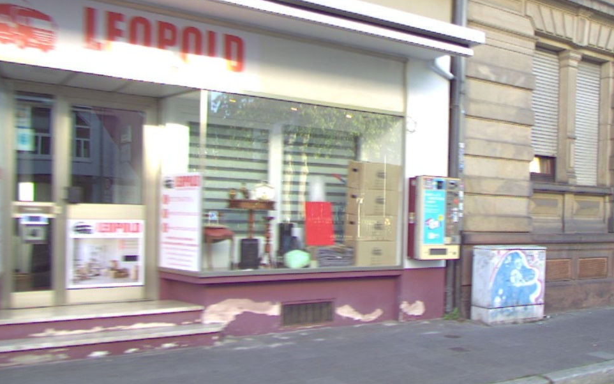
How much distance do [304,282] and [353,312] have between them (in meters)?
0.84

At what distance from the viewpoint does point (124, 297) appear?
7089 millimetres

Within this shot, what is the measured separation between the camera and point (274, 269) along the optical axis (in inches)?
278

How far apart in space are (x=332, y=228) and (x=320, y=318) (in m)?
1.16

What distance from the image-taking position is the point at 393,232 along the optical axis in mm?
7970

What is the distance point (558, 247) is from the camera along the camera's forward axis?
376 inches

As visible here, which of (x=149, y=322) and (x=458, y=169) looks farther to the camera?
(x=458, y=169)

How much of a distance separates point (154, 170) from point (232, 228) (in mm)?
1066

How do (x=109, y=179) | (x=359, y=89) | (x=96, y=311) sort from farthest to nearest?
1. (x=109, y=179)
2. (x=359, y=89)
3. (x=96, y=311)

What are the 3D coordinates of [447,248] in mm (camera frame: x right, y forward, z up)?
(1790, 7954, -687)

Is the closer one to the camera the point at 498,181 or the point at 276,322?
the point at 276,322

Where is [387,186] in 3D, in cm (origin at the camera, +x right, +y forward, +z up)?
(102, 794, 7)

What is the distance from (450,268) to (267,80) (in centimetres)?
344

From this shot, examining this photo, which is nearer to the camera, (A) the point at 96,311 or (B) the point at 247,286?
(A) the point at 96,311

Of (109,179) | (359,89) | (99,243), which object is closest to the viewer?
(99,243)

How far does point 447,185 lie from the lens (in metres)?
8.01

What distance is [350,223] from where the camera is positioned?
791cm

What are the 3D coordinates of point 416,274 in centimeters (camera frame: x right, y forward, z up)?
(142, 810, -102)

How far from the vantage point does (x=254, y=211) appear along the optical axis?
24.8 ft

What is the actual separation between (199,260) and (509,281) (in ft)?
13.6

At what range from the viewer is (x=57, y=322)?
20.1ft

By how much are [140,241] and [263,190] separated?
1479 millimetres

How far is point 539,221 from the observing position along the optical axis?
31.5 ft
